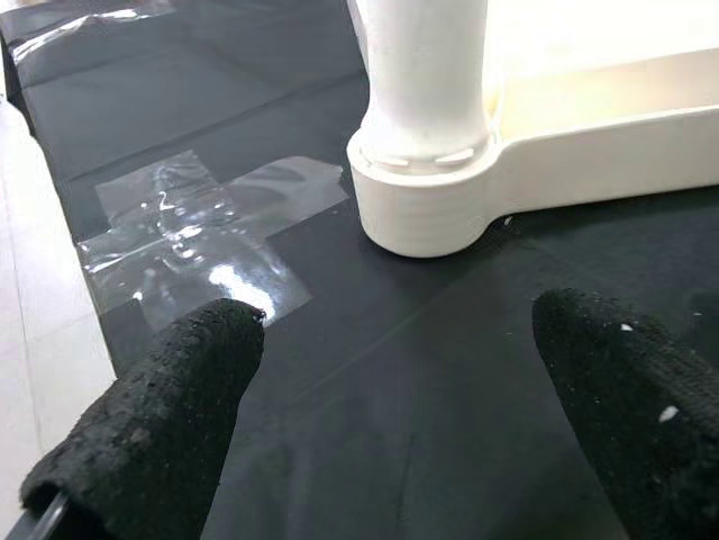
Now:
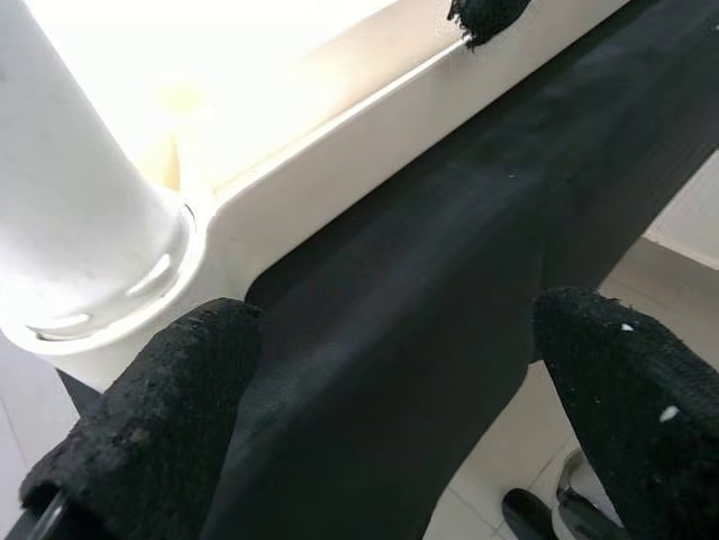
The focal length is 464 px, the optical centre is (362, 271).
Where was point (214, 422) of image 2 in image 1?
on the gripper
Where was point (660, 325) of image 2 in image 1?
on the gripper
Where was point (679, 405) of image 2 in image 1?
on the gripper
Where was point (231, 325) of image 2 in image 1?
on the gripper
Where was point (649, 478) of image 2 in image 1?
on the gripper
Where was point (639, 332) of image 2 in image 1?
on the gripper
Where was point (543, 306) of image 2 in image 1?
on the gripper
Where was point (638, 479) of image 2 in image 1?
on the gripper
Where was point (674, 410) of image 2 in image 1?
on the gripper
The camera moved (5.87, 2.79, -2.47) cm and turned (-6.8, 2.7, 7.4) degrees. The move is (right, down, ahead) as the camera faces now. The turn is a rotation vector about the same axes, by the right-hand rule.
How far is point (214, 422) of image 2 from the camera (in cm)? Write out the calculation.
Same point in image 1: it moves with the camera, so can't triangulate
Depth by eye ~ 7.7 cm
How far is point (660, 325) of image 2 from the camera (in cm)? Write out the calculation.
Same point in image 1: it moves with the camera, so can't triangulate
Depth by eye ~ 7.8 cm
